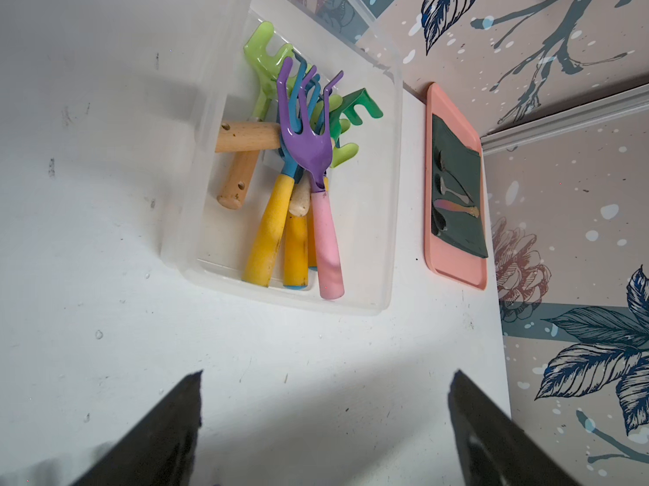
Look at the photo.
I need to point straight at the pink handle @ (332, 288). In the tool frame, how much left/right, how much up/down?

You'd move 6 millimeters right and 94 millimeters down.

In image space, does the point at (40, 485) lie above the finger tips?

No.

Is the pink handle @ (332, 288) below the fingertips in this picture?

No.

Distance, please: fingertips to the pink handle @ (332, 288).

Close to 185 millimeters.

